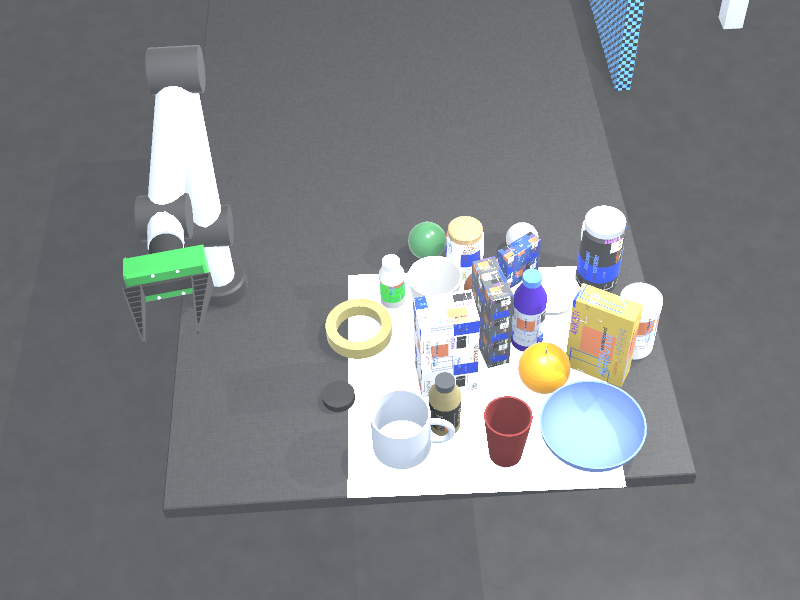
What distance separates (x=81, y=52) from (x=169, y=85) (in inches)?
92.71

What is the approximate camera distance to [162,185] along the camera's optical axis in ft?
5.312

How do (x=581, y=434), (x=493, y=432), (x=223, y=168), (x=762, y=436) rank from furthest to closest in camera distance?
(x=762, y=436) → (x=223, y=168) → (x=581, y=434) → (x=493, y=432)

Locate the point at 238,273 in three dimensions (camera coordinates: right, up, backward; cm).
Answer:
(-27.6, 4.5, -191.2)

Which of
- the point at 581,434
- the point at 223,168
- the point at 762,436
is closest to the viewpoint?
the point at 581,434

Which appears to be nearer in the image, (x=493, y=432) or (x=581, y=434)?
(x=493, y=432)

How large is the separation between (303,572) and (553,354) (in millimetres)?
1034

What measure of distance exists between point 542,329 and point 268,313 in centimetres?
46.4

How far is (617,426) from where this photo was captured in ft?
5.645

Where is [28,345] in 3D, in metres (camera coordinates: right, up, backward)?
(-0.979, -0.120, -2.944)

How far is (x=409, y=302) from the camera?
74.97 inches

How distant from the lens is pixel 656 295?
5.704ft

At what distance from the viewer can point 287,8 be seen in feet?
8.093

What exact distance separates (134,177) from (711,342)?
1.735 m

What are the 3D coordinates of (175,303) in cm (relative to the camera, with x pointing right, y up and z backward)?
(-60.8, -0.9, -302.3)

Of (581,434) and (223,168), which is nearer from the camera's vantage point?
(581,434)

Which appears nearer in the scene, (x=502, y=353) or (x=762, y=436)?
(x=502, y=353)

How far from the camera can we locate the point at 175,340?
9.645ft

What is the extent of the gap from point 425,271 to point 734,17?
7.604ft

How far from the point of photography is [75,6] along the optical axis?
393.2 cm

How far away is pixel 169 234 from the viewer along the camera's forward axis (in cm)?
158.5

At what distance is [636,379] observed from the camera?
178.6 cm

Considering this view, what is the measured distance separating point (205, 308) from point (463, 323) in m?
0.387
